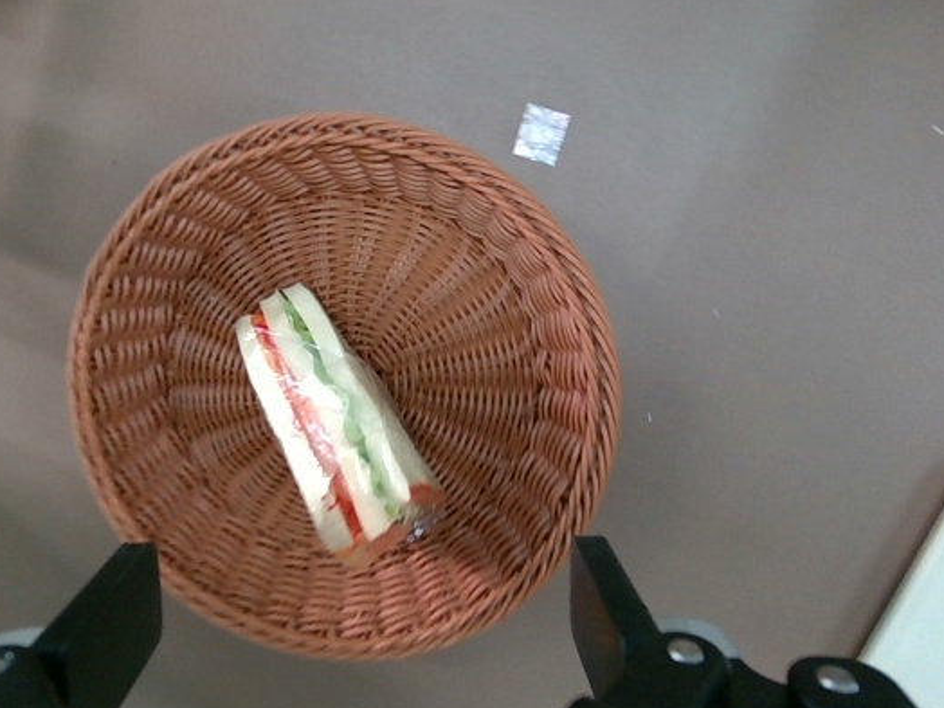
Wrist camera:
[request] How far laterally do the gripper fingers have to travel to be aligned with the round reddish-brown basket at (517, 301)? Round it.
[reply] Estimate: 7 centimetres right.
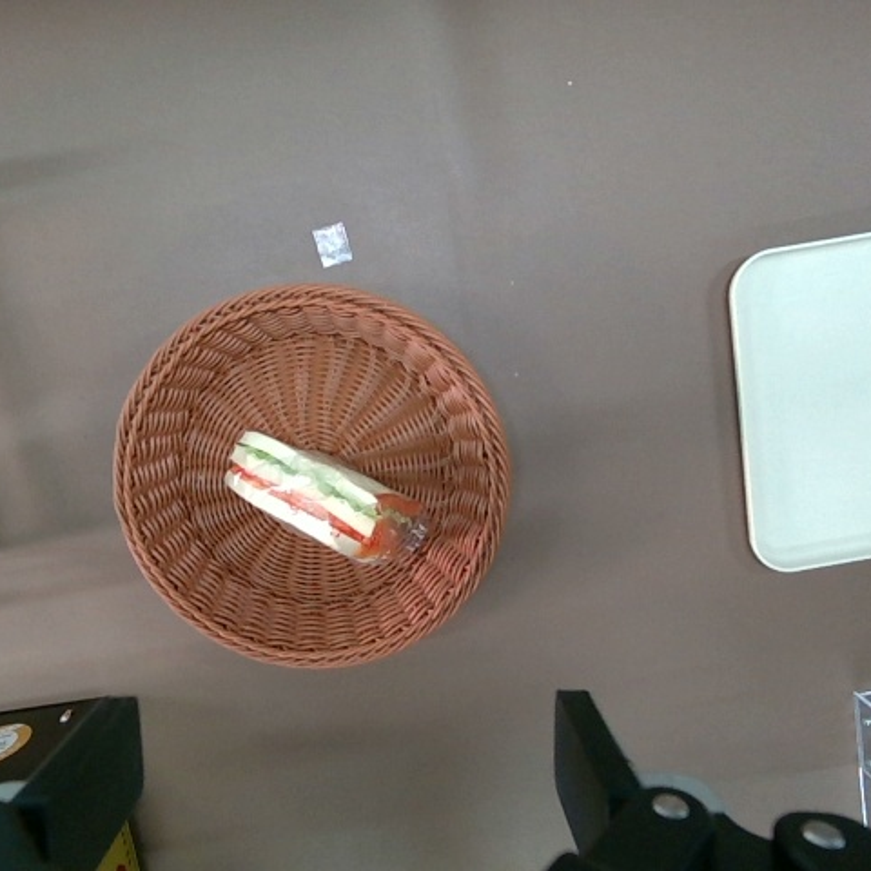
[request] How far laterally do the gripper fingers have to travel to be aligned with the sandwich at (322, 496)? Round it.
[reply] Estimate: 4 centimetres left.
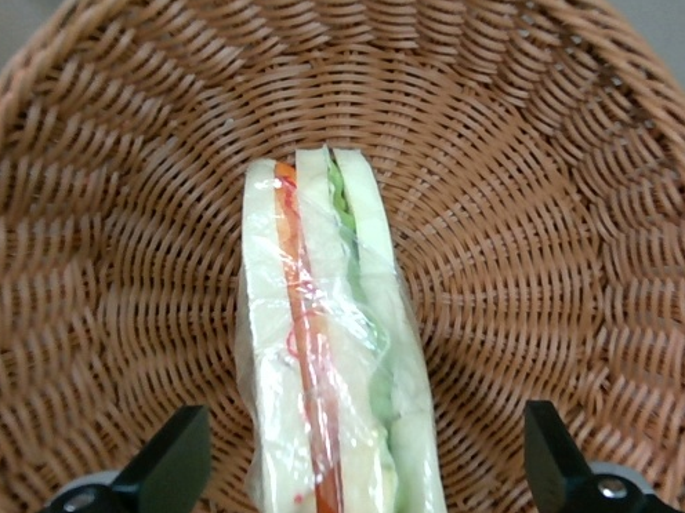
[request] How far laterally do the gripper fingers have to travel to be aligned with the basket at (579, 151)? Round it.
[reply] Estimate: 9 centimetres right.
